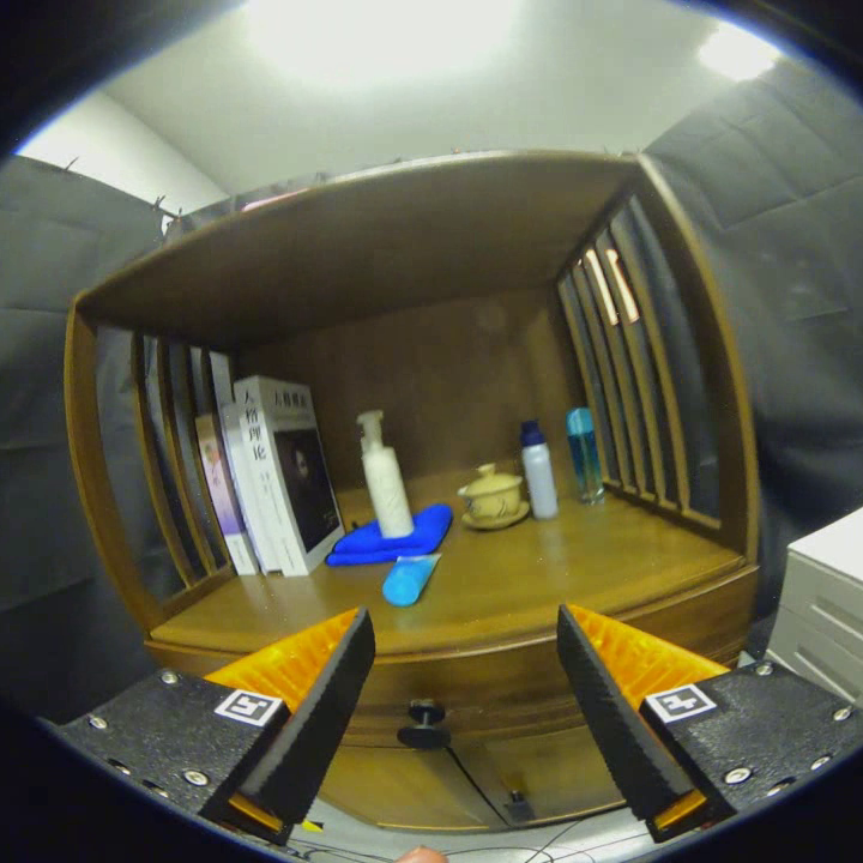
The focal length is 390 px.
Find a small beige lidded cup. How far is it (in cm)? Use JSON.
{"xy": [493, 494], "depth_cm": 45.5}
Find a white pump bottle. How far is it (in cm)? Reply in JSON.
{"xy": [386, 480], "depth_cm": 47.0}
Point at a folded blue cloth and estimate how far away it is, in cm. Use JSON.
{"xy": [381, 549], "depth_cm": 43.2}
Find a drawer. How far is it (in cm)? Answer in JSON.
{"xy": [462, 683], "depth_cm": 22.4}
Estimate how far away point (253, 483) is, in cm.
40.8
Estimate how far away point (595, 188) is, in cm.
26.2
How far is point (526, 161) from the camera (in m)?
0.218
